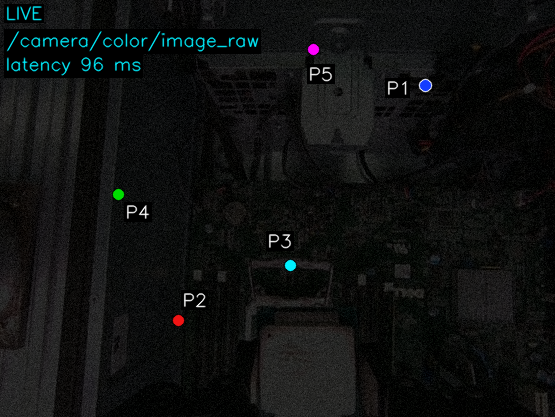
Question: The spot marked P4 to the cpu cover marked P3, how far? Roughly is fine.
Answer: Roughly 16 cm.

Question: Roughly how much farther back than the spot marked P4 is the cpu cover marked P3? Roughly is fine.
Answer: Roughly 13 cm.

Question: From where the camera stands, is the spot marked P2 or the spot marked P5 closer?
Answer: The spot marked P5.

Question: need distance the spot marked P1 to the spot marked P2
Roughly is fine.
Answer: Roughly 27 cm.

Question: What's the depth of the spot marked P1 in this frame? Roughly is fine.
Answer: Roughly 25 cm.

